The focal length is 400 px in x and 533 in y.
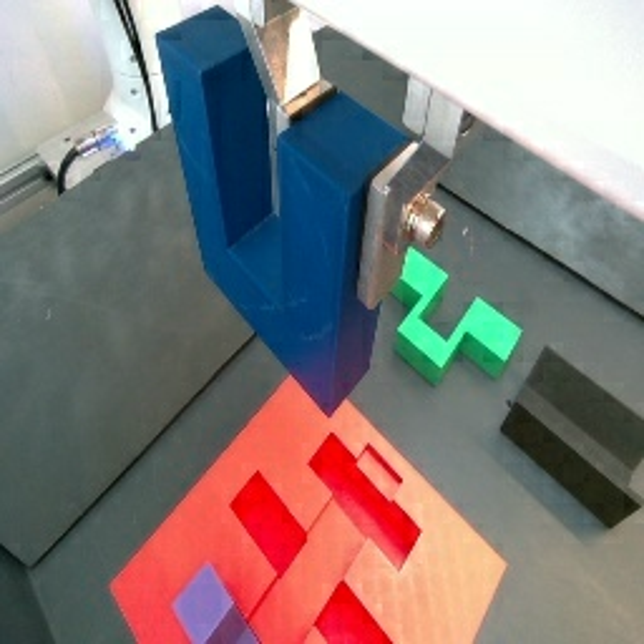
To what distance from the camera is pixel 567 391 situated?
1.417 feet

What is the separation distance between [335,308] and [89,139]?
25.84 inches

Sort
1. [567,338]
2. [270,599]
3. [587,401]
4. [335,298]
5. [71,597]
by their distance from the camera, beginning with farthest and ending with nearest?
[567,338] → [587,401] → [71,597] → [270,599] → [335,298]

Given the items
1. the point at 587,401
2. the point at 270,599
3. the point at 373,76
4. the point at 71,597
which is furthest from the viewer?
the point at 373,76

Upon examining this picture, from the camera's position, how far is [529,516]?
0.39m

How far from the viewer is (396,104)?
626mm

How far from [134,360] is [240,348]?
12.1 centimetres

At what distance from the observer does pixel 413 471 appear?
35.7cm

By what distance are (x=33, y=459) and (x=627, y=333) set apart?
677 millimetres

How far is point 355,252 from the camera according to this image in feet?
0.44

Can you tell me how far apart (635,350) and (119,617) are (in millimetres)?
613

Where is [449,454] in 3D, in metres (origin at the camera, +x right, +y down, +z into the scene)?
(0.144, 0.104, 0.422)

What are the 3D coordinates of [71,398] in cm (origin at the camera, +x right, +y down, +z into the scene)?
(-23.6, 5.4, 38.0)

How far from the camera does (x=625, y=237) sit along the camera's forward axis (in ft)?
1.67

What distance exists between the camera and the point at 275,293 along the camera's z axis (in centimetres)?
18.8

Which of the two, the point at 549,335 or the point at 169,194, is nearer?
the point at 169,194

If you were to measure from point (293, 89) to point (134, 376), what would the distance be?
34.9 centimetres

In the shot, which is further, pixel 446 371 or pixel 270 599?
pixel 446 371

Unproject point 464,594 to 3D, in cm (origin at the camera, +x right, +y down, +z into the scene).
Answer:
(11.9, 16.1, 30.9)

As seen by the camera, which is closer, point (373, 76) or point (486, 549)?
point (486, 549)

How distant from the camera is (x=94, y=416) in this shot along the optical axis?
0.39 meters

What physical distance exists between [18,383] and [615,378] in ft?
2.09

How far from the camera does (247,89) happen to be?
6.54 inches
